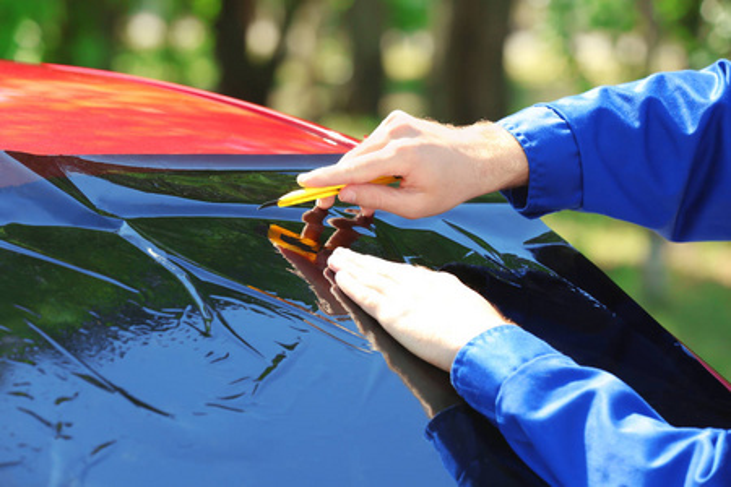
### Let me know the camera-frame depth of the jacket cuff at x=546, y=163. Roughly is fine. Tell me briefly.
I'd estimate 4 feet.

